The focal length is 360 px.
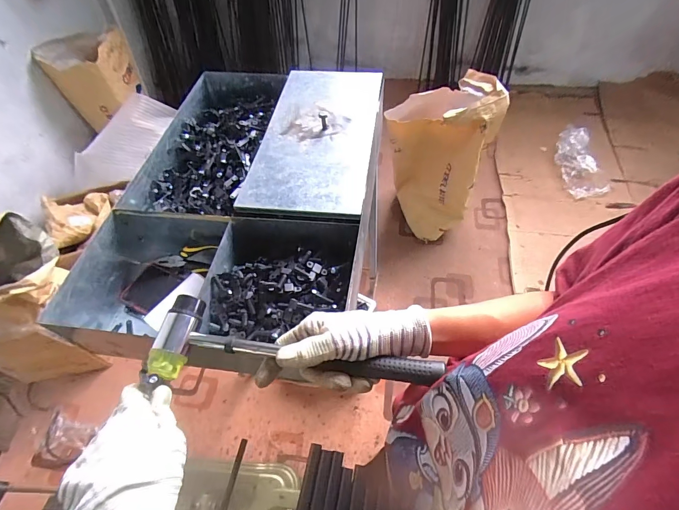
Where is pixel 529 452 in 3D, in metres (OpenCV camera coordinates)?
(0.098, 0.102, 0.180)

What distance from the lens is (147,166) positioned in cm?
67.4

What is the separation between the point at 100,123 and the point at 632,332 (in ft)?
7.33

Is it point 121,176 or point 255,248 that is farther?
point 121,176

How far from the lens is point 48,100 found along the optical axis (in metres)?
1.68

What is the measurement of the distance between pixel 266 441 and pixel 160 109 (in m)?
1.53

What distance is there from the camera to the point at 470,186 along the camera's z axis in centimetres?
144.7

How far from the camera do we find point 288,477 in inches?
43.65

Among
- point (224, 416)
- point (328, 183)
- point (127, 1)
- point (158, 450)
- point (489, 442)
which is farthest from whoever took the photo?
point (127, 1)

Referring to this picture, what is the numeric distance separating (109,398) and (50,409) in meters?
0.17

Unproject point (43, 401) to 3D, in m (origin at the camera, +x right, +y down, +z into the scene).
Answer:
(-1.026, 0.509, 1.287)

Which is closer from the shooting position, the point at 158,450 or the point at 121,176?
the point at 158,450

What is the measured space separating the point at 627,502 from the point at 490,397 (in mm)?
89

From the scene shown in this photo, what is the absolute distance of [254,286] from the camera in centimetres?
54.5

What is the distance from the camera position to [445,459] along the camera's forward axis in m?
0.26

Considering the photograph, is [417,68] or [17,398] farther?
[417,68]

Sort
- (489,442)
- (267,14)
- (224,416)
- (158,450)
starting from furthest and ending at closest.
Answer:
(267,14) > (224,416) > (158,450) > (489,442)

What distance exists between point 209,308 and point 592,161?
78.38 inches

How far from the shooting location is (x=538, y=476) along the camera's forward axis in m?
0.17

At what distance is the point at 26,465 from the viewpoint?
1.22 m

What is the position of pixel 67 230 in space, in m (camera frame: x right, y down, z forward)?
(-1.074, -0.095, 1.467)

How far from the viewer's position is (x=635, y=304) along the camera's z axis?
17.5 centimetres

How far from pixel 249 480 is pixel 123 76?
178.6cm
